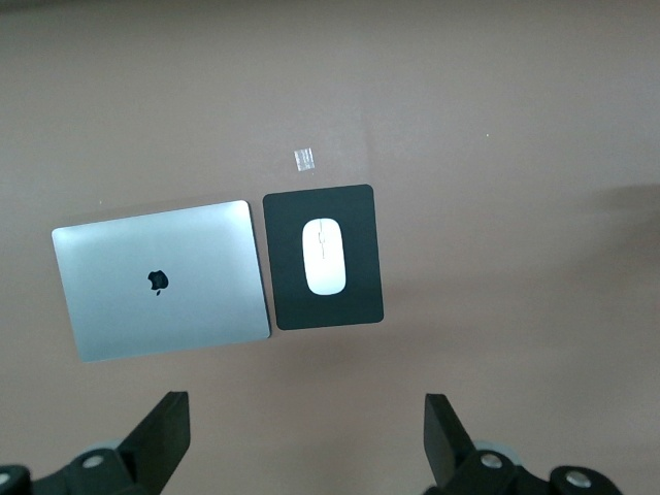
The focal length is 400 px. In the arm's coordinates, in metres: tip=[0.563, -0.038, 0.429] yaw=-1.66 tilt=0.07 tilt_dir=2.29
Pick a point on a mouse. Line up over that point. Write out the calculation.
Mouse: pixel (324, 256)
Spot straight below the gripper: (339, 254)
Offset right in the picture ≈ -0.024 m
Offset up in the picture ≈ -0.003 m
Picture right, in the arm's axes = (cos(yaw), sin(yaw)) = (cos(-1.66), sin(-1.66)) = (-0.089, -0.996)
Picture up, in the arm's axes = (-sin(yaw), cos(yaw)) = (0.996, -0.089)
Move = offset right · picture right + offset up · picture up = -0.024 · (-0.089, -0.996) + (-0.003) · (0.996, -0.089) = (-0.001, 0.024) m
New position = tip + move = (0.563, -0.038) + (-0.001, 0.024) = (0.562, -0.014) m
Distance to move = √((-0.001)² + 0.024²) = 0.024 m
Lined up before moving (within 0.02 m)? 0.024 ≥ 0.02, so no
